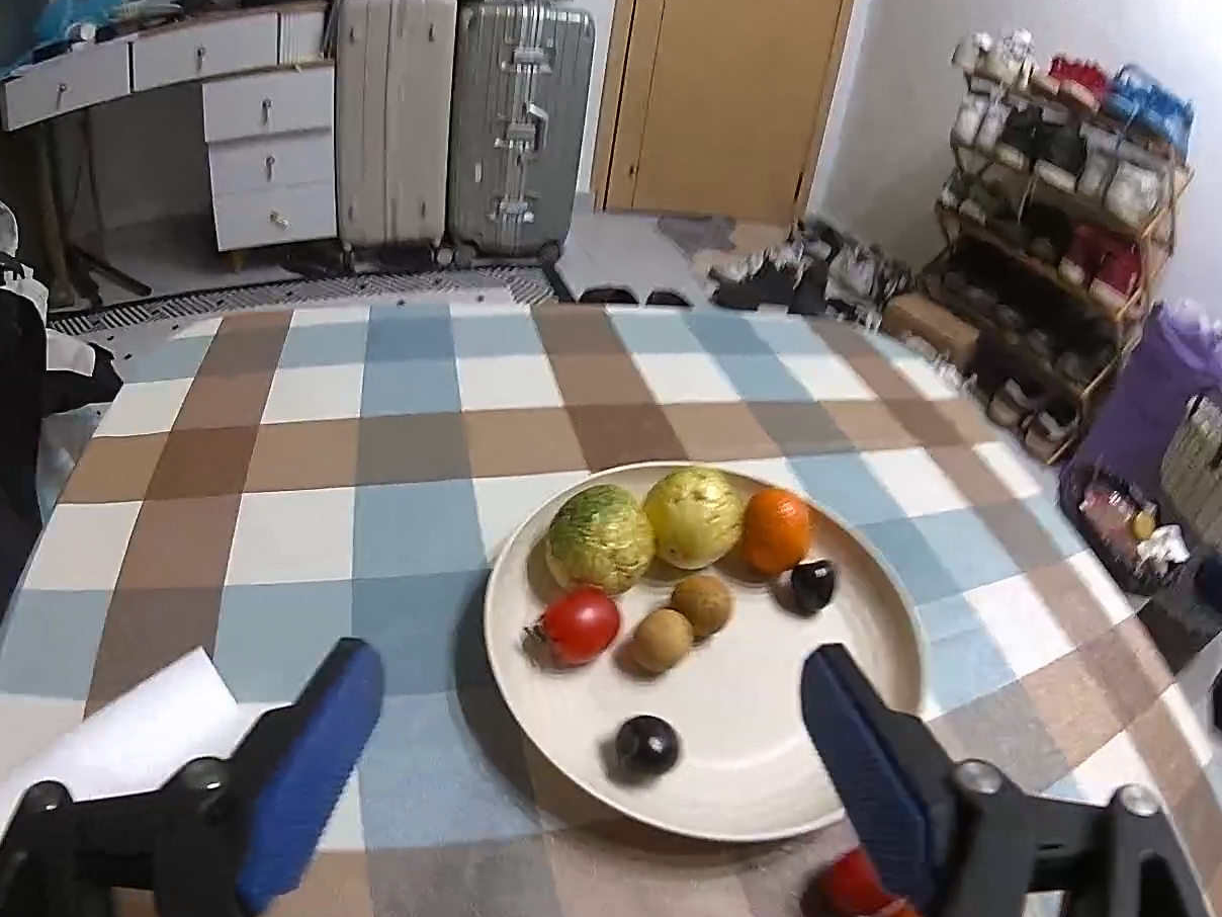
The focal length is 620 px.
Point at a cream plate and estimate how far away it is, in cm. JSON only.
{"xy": [750, 776], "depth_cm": 21.8}
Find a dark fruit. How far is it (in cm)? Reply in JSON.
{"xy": [648, 744], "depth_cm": 20.5}
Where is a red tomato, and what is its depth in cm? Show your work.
Location: (582, 626)
Edges: (549, 645), (616, 605)
Apparent span = √((616 - 549)² + (645 - 605)²) = 78 px
Real span ≈ 3.1 cm
Depth = focal length × real span / apparent span = 620 × 3.1 / 78 = 24.6 cm
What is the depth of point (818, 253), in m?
1.977
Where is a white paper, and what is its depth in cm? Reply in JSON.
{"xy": [182, 717], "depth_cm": 16.5}
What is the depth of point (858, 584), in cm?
28.8
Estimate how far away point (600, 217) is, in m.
2.089
